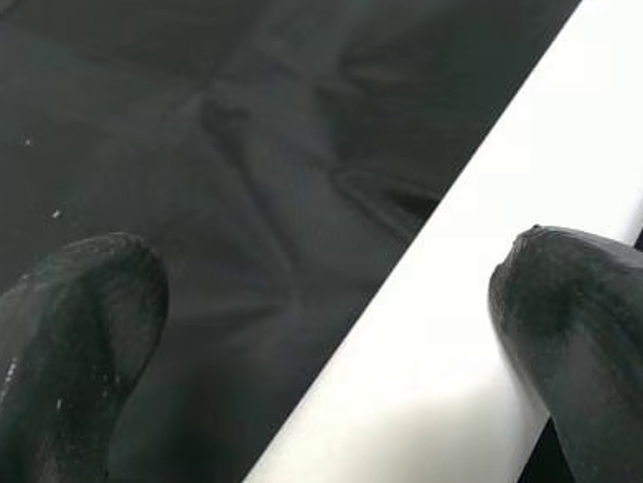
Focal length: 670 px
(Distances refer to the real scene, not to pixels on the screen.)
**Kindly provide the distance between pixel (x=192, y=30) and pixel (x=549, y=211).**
12.4 cm

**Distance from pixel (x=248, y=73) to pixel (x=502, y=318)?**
10.4 cm

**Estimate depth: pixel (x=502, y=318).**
10.4 cm

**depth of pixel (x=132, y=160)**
16.8 cm

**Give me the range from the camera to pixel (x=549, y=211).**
11.8 cm

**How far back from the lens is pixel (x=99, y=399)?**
7.7 cm

